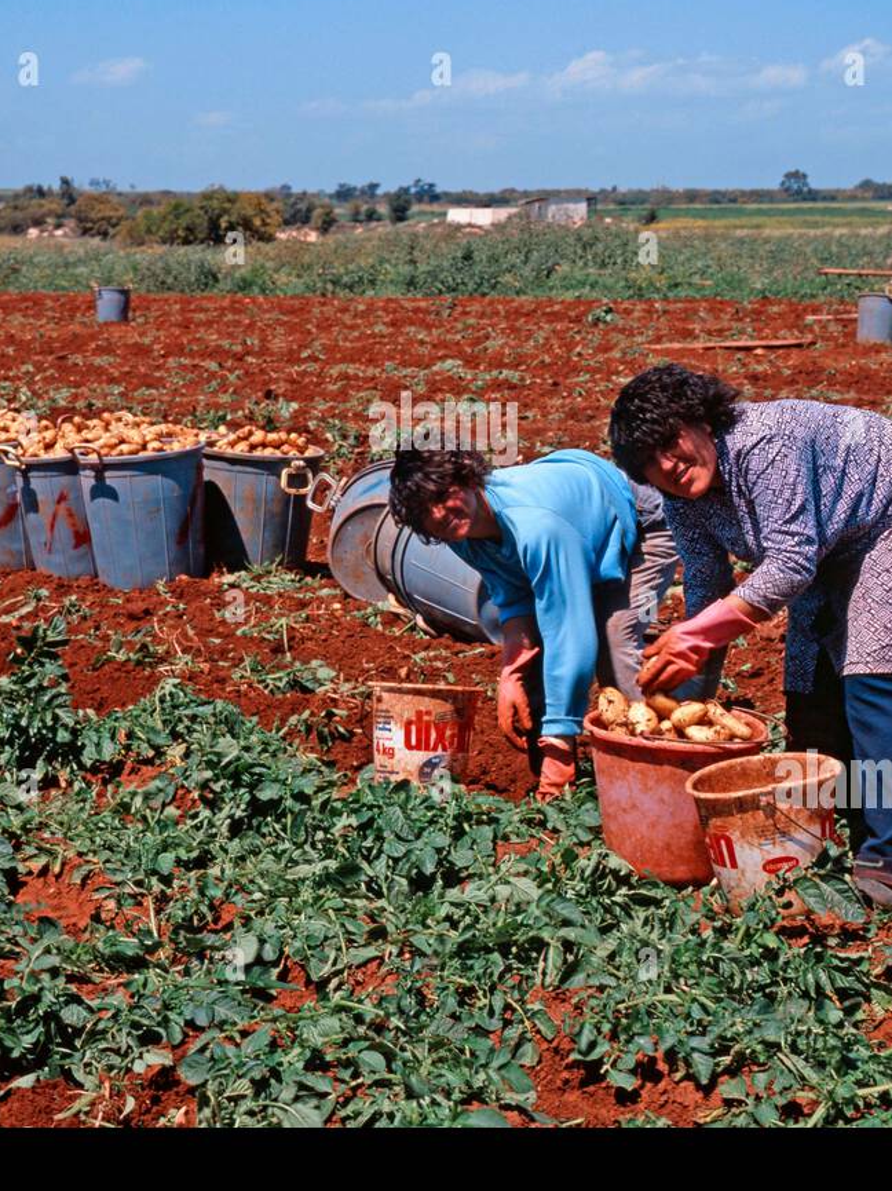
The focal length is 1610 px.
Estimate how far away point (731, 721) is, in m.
4.309
